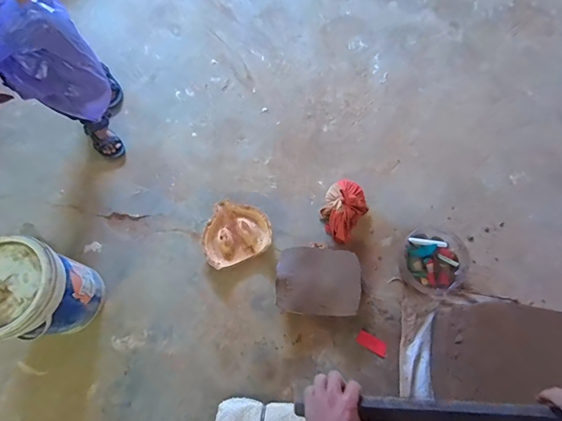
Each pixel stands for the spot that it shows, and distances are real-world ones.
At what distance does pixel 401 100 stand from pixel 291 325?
42.15 inches

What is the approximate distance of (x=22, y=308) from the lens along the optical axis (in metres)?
1.07

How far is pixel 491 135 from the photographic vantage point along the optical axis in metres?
1.48

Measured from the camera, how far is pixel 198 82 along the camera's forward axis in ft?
5.56

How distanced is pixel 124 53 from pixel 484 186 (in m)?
1.73

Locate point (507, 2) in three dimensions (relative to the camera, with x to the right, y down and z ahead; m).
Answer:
(1.108, -1.014, 1.710)

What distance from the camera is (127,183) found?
1.54 m

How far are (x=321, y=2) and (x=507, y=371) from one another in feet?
5.77

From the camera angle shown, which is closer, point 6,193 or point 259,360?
point 259,360

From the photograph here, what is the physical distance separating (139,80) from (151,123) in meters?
0.24

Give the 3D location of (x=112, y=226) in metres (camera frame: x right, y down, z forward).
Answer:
(-0.683, 0.066, 1.490)

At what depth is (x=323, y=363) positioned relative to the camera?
4.211 feet

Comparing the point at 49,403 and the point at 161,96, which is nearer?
the point at 49,403

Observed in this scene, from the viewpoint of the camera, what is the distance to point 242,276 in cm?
138.5

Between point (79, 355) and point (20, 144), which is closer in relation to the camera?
point (79, 355)

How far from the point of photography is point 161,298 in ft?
4.53

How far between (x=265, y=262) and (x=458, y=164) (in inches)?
34.99

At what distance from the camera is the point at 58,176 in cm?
156.0

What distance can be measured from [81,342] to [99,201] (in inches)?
21.65

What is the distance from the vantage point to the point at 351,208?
54.18 inches

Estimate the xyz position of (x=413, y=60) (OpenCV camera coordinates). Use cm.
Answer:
(61.4, -69.3, 163.8)

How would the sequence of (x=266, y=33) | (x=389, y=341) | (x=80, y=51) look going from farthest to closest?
(x=266, y=33) > (x=389, y=341) > (x=80, y=51)

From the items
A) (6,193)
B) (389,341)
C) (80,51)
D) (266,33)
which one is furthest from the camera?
(266,33)
